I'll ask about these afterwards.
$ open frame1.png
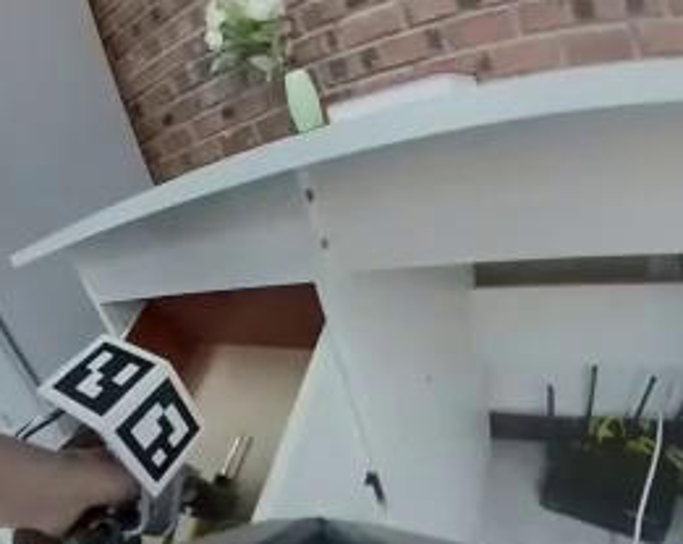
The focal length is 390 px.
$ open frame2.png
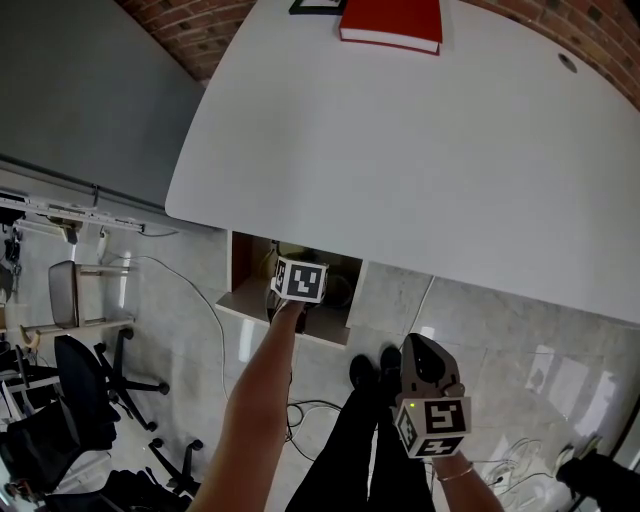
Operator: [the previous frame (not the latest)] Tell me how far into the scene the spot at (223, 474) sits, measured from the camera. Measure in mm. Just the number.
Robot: 350
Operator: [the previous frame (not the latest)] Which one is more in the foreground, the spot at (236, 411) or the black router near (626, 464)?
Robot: spot at (236, 411)
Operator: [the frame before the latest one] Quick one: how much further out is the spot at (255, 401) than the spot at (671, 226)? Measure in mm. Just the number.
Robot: 247
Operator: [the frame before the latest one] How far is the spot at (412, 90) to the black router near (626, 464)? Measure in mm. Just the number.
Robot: 769
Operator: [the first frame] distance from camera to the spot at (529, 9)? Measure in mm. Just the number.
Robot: 554
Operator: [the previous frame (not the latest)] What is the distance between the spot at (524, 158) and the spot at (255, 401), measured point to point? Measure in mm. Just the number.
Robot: 349
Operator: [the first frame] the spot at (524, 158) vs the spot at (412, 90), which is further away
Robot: spot at (412, 90)
